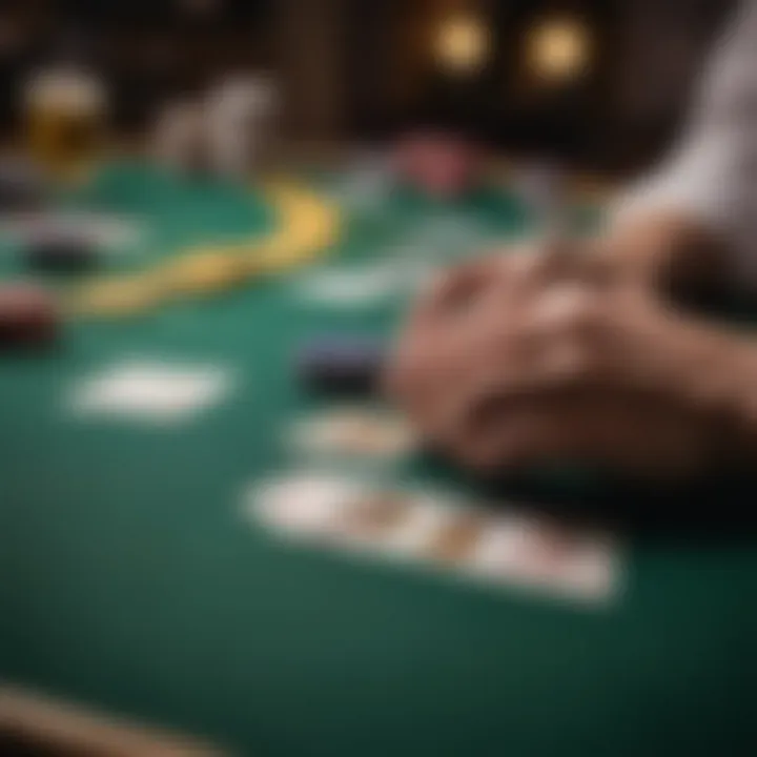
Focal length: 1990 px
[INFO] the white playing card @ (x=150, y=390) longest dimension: 90 millimeters
